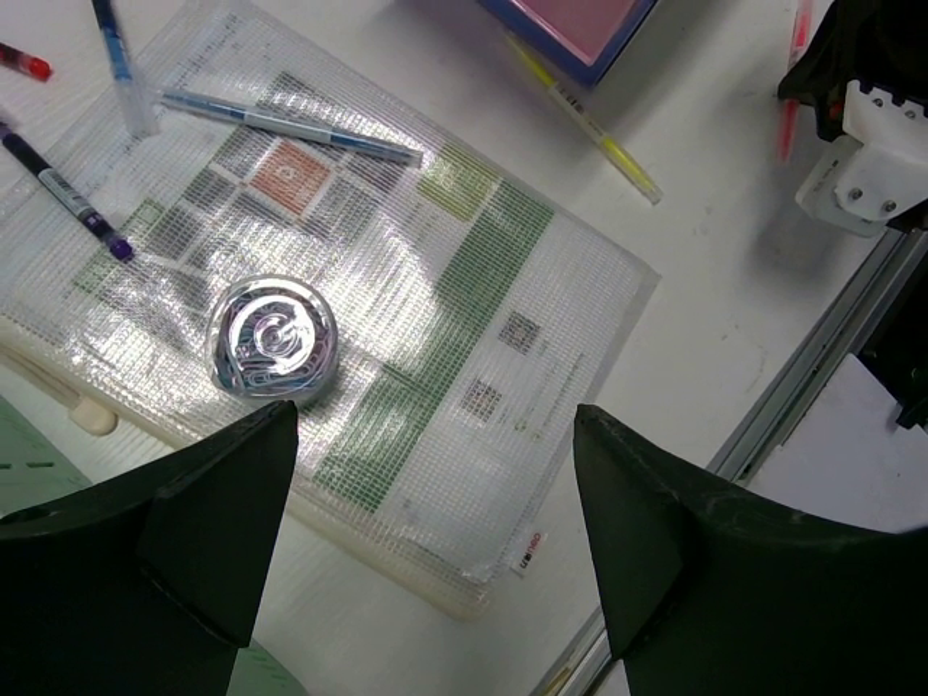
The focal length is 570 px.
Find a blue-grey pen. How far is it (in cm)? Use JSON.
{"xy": [210, 108], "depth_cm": 31.9}
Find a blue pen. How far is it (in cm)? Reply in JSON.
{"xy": [126, 80], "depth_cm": 31.3}
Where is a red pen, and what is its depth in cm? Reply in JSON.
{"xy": [36, 65], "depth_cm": 30.5}
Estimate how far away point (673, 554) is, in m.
0.081
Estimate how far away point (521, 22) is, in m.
0.299
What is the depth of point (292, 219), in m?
0.320
